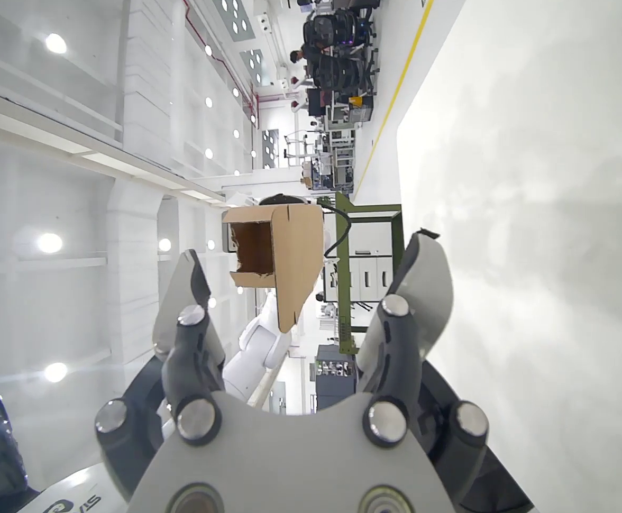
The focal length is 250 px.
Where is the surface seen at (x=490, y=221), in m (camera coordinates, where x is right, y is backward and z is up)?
(0.225, -0.316, 0.043)

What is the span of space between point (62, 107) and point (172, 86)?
189.5 cm

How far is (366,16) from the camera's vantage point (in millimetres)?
3198

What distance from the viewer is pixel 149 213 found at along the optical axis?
3.946 meters

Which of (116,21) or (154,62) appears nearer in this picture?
(116,21)

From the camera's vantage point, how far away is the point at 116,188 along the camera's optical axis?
11.278 ft

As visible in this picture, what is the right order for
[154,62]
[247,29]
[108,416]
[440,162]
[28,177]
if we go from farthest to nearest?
1. [247,29]
2. [154,62]
3. [28,177]
4. [440,162]
5. [108,416]

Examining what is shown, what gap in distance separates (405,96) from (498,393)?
2.828 m

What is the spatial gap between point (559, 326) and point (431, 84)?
1.393 feet

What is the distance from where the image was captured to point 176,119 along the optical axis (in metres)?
4.098

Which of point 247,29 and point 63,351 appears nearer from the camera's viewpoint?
point 63,351

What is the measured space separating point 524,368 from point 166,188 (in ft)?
16.003

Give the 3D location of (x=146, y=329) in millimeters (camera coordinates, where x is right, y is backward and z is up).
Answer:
(-2668, -3951, -1182)

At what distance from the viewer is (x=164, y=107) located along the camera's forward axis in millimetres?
3849

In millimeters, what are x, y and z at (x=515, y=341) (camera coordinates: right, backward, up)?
(232, -286, -97)

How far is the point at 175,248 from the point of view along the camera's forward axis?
14.406 ft

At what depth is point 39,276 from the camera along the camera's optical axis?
2.698 metres

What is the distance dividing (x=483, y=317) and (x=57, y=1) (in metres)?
4.838

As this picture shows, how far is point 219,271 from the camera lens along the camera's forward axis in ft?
17.969

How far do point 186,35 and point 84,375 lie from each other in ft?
19.448

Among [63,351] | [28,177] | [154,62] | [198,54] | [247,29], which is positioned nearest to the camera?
[28,177]

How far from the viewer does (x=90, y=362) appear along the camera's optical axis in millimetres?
3293

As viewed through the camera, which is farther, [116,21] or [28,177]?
[116,21]
